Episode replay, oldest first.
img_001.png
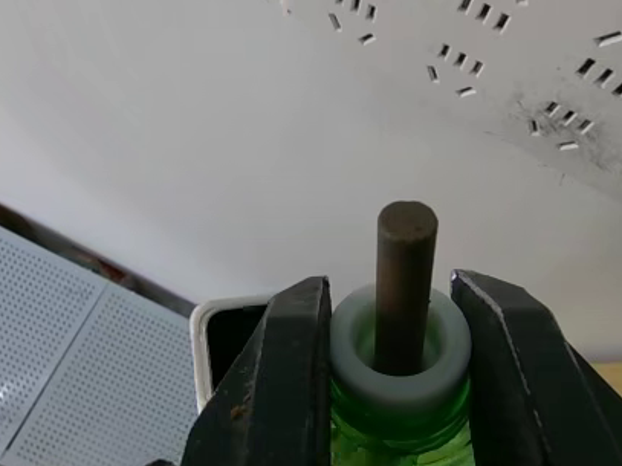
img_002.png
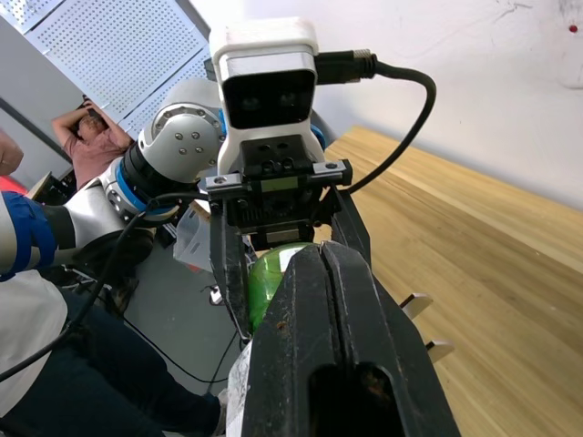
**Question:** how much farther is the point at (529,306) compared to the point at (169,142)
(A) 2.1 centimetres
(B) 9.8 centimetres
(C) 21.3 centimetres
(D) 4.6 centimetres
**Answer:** D

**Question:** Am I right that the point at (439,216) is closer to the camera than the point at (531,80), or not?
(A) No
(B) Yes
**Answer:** A

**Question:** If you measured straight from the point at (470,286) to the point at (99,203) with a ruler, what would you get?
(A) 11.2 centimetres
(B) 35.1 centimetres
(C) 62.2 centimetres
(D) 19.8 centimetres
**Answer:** B

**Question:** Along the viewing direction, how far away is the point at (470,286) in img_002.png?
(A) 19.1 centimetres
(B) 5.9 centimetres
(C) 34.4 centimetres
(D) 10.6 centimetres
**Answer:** C

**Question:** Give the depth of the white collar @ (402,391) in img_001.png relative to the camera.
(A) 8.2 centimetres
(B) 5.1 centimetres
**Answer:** A

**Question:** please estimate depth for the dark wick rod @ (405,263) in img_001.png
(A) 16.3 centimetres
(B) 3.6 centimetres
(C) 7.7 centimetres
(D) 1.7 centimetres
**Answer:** C

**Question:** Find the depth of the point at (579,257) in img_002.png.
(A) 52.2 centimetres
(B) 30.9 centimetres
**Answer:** B

